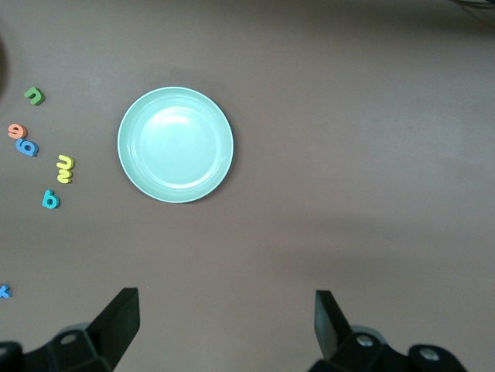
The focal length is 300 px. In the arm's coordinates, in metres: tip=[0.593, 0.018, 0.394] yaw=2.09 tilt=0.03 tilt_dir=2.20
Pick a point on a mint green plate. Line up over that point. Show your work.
Mint green plate: pixel (174, 139)
Going straight down, the gripper lands at: (236, 195)
Gap right in the image ≈ -0.108 m
Gap up in the image ≈ 0.103 m
Image right, in the arm's axes = (cos(yaw), sin(yaw)) = (cos(2.09), sin(2.09)) = (-0.496, 0.868)
Image up, in the arm's axes = (-sin(yaw), cos(yaw)) = (-0.868, -0.496)
Move = gap right × image right + gap up × image up = -0.108 × (-0.496, 0.868) + 0.103 × (-0.868, -0.496) = (-0.036, -0.145) m
Goal = tip + move = (0.593, 0.018) + (-0.036, -0.145) = (0.557, -0.127) m
Length of the move = √((-0.036)² + (-0.145)²) = 0.149 m
Lined up to begin with (within 0.02 m)? 0.149 ≥ 0.02, so no
